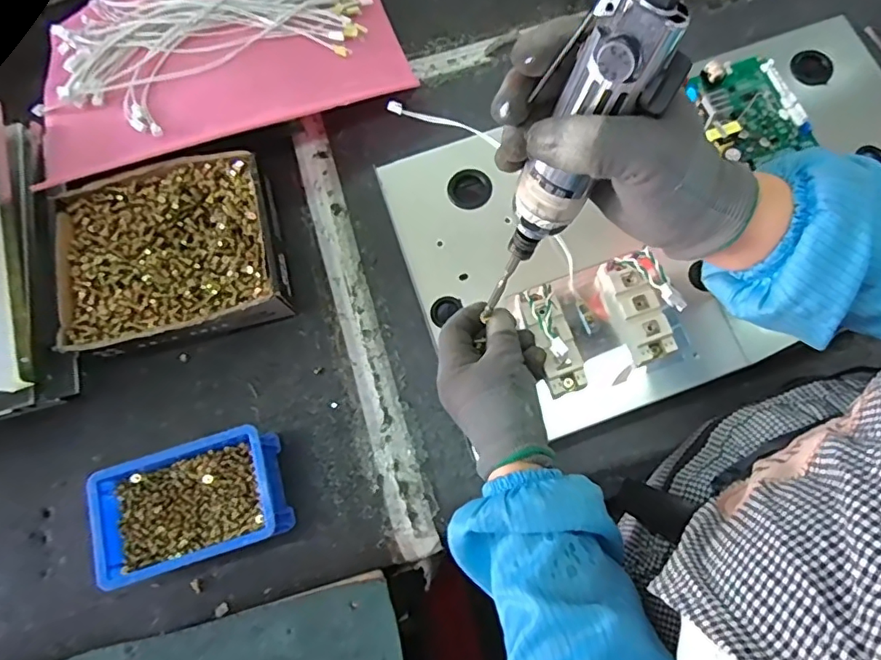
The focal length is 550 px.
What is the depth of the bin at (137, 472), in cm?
49.2
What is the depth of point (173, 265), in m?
0.53
